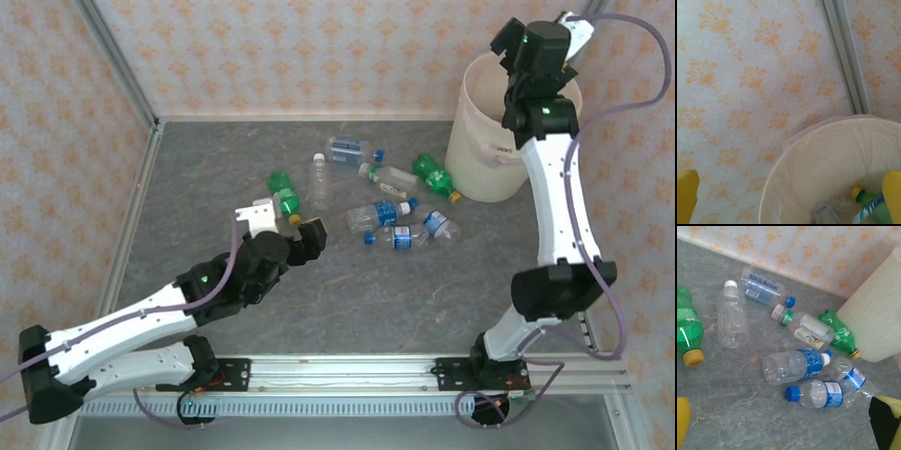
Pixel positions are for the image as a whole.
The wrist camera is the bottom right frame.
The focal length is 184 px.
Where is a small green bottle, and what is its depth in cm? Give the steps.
Location: (839, 335)
Edge pixels: (823, 313), (855, 358)
Size in the image = sqrt((855 - 823)^2 + (358 - 313)^2) = 55 px
Real size: about 15.4 cm
Depth = focal length * real size / size in the image = 184 * 15.4 / 55 = 51.5 cm
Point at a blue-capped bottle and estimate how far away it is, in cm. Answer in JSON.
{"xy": [820, 394], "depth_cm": 35.5}
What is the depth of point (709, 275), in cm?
47.0
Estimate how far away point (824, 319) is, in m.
0.53
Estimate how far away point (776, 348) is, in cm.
43.8
